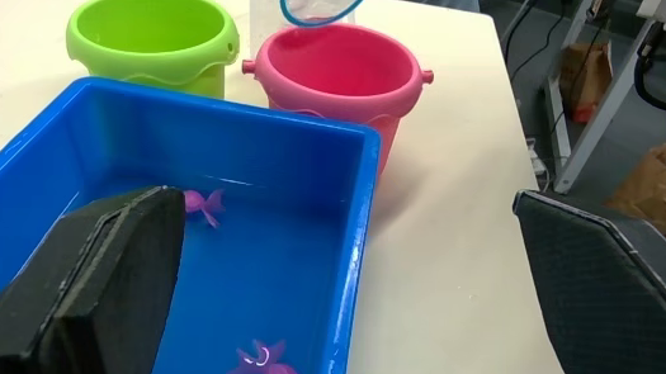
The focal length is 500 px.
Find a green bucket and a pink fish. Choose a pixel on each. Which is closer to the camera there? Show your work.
Green bucket: at (156, 37), depth ≈ 41.2 cm
Pink fish: at (209, 206), depth ≈ 34.6 cm
Comparison: 34.6 < 41.2
Closer: pink fish
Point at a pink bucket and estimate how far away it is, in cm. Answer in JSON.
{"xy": [340, 70], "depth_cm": 41.0}
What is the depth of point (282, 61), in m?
0.381
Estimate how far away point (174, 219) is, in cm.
9.2
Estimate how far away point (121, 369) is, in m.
0.067
